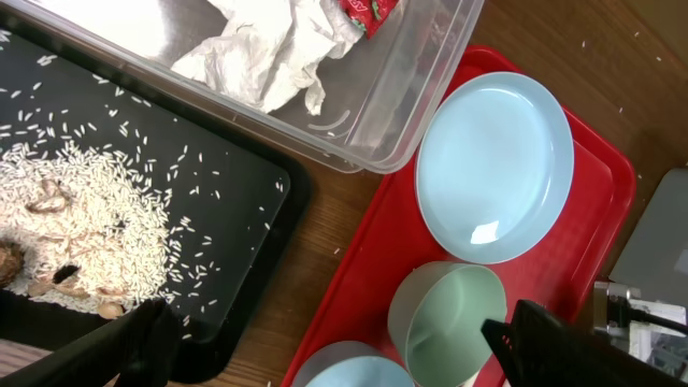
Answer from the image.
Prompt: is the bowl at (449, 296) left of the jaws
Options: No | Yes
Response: No

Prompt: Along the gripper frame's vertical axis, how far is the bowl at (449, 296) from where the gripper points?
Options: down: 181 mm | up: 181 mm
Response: down: 181 mm

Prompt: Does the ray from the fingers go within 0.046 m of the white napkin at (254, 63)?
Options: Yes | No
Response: No

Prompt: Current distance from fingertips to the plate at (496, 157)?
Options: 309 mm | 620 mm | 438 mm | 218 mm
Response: 309 mm

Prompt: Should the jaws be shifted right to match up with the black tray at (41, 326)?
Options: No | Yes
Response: No

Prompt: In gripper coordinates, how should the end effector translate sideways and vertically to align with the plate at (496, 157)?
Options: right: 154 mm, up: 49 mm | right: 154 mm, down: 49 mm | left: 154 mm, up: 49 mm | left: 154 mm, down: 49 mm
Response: right: 154 mm, down: 49 mm

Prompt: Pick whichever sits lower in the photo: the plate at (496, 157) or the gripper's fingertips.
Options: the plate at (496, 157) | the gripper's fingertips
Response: the gripper's fingertips

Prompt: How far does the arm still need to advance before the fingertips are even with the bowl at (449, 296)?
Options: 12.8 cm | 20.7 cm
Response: 20.7 cm

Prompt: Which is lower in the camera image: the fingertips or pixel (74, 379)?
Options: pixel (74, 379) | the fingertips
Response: pixel (74, 379)

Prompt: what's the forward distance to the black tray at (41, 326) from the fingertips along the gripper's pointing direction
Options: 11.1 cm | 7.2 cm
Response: 11.1 cm

